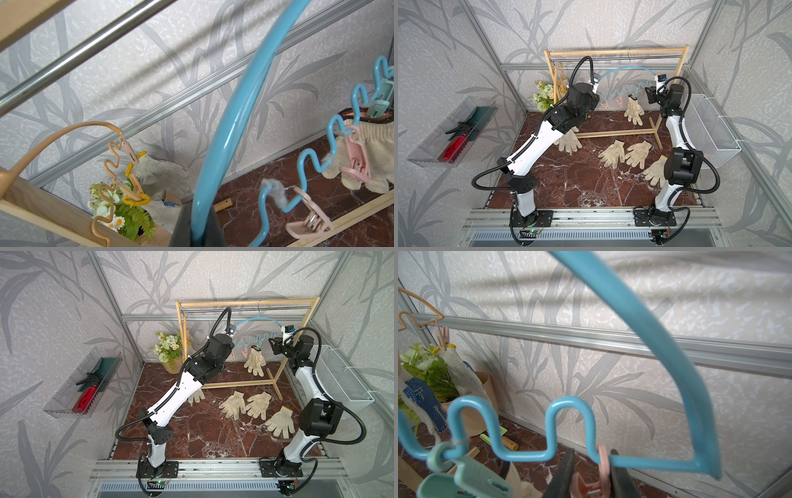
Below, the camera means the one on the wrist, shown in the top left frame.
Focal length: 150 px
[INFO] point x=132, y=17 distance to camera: 104 millimeters
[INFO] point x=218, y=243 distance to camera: 64 millimeters
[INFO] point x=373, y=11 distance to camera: 411 millimeters
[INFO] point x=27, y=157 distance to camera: 150 millimeters
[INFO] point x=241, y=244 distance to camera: 457 millimeters
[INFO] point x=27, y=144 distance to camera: 436 millimeters
